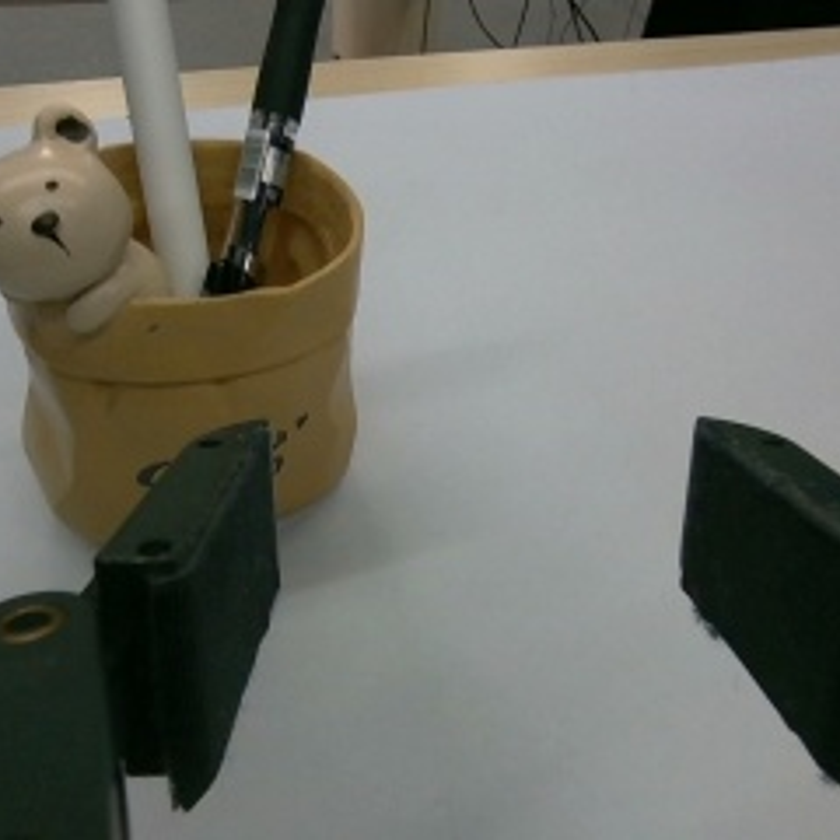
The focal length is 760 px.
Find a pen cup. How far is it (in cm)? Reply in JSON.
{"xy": [201, 362], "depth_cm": 15.1}
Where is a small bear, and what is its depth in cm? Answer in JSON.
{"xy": [36, 222], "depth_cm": 12.1}
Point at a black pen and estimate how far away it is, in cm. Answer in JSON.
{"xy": [281, 78], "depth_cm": 17.5}
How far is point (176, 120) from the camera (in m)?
0.171
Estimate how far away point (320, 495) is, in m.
0.201
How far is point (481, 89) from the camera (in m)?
0.420
